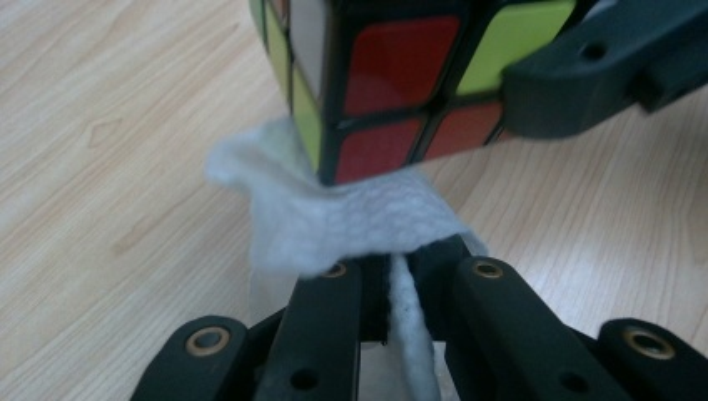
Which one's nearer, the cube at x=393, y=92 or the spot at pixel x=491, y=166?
the cube at x=393, y=92
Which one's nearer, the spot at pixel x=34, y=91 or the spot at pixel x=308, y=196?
the spot at pixel x=308, y=196
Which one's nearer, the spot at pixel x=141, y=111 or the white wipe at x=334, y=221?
the white wipe at x=334, y=221
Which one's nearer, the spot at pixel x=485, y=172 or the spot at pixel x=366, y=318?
the spot at pixel x=366, y=318
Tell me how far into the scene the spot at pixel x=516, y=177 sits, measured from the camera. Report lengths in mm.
188 millimetres
